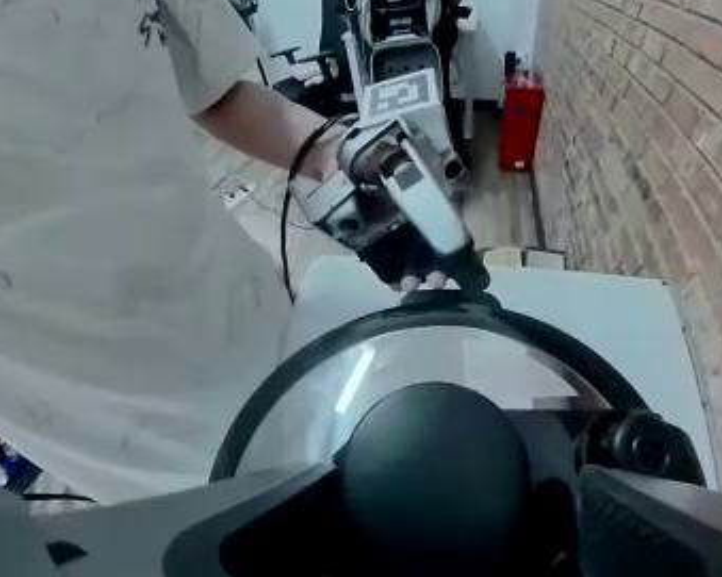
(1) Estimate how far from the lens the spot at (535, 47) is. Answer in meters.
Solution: 1.584 m
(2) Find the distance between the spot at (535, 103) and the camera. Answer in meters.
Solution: 1.396 m
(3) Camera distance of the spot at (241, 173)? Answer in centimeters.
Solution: 236.3 cm
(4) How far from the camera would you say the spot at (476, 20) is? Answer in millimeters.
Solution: 1765 mm
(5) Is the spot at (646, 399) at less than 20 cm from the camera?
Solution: no
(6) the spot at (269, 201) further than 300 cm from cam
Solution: no
